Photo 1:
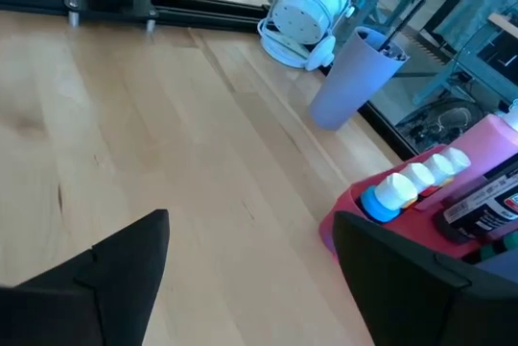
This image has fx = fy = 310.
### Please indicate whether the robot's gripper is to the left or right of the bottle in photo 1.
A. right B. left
B

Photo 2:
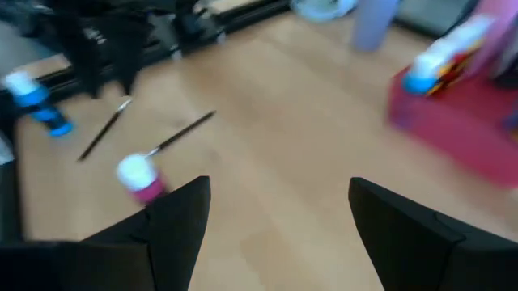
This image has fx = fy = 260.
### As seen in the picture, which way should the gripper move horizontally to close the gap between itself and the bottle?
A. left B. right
A

